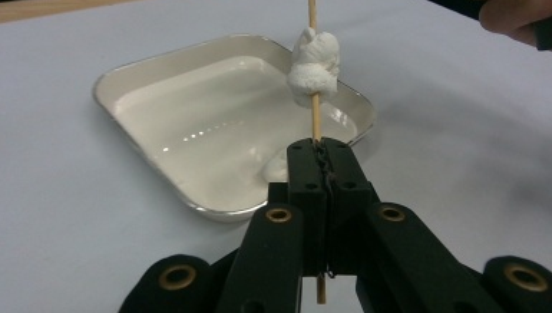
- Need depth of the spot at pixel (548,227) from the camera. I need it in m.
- From where the picture was taken, the spot at pixel (548,227) is about 0.19 m away.
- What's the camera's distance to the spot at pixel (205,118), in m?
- The spot at pixel (205,118) sits 0.22 m from the camera.
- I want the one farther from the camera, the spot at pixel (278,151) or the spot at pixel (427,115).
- Checking the spot at pixel (278,151) against the spot at pixel (427,115), the farther from the camera turns out to be the spot at pixel (427,115).
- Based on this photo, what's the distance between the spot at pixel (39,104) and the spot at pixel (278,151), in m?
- The real-world distance between the spot at pixel (39,104) and the spot at pixel (278,151) is approximately 0.17 m.
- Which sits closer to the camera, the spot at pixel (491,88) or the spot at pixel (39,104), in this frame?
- Of the two, the spot at pixel (491,88) and the spot at pixel (39,104), the one nearest the camera is the spot at pixel (39,104).
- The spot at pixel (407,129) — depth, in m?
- The camera sees the spot at pixel (407,129) at a depth of 0.24 m.
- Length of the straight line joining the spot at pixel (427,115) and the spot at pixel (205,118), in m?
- The distance of the spot at pixel (427,115) from the spot at pixel (205,118) is about 0.18 m.
